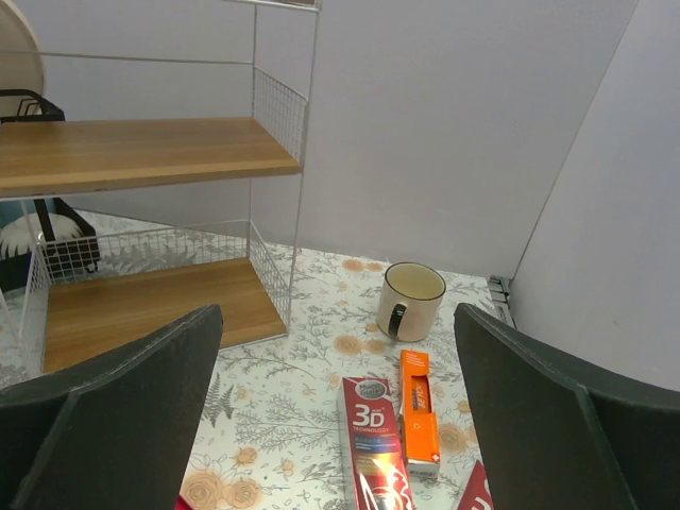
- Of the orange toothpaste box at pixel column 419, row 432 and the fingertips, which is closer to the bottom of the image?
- The orange toothpaste box at pixel column 419, row 432.
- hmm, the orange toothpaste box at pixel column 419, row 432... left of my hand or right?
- Right.
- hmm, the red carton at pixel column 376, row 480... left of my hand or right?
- Right.
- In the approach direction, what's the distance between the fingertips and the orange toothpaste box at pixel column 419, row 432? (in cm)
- 6.5 centimeters.
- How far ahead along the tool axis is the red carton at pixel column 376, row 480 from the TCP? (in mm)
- 11 millimeters.
